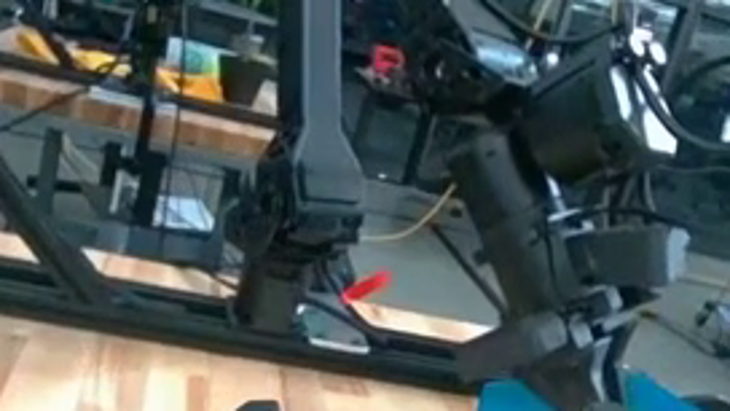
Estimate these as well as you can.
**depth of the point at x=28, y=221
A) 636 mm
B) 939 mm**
A

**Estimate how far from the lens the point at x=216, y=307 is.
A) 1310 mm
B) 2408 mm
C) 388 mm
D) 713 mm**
D

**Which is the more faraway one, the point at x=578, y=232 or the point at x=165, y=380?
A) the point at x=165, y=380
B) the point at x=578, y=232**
A

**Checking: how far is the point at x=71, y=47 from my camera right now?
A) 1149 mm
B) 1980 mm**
B

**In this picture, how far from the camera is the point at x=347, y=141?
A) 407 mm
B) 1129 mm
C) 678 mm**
C

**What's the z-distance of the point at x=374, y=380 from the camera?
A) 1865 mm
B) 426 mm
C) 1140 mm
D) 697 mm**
D

